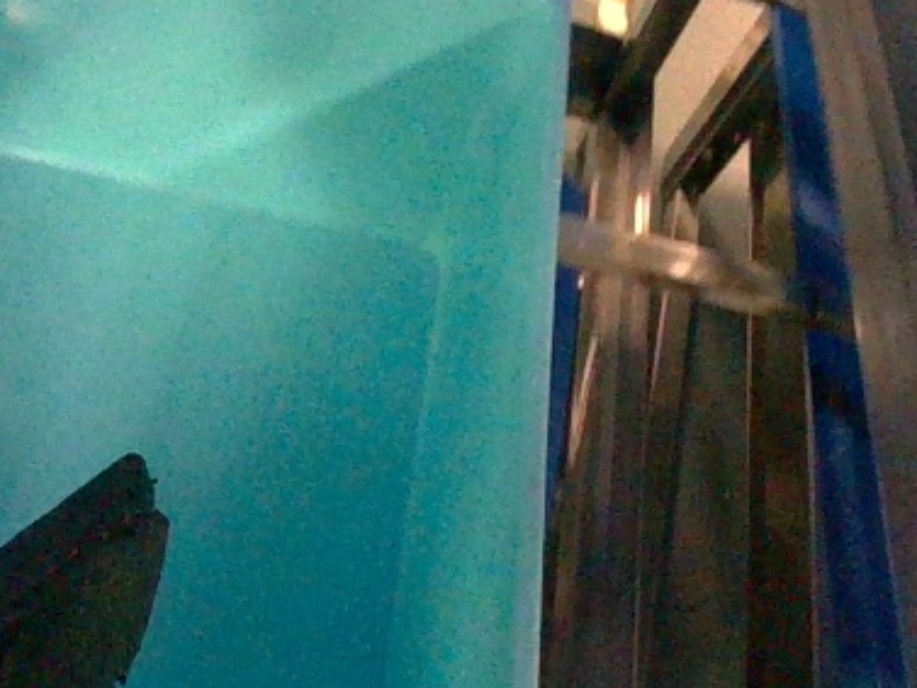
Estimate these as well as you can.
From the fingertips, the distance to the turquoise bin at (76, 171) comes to 209 millimeters.
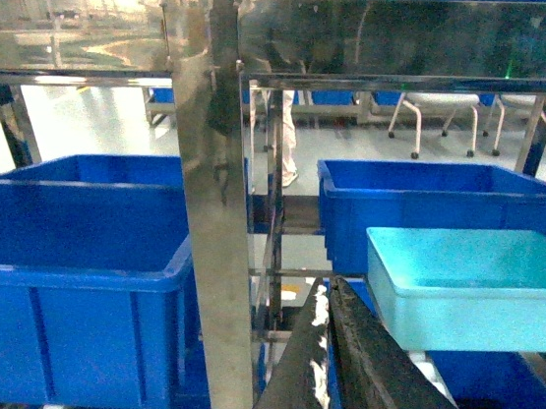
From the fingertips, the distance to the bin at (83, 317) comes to 382 millimeters.
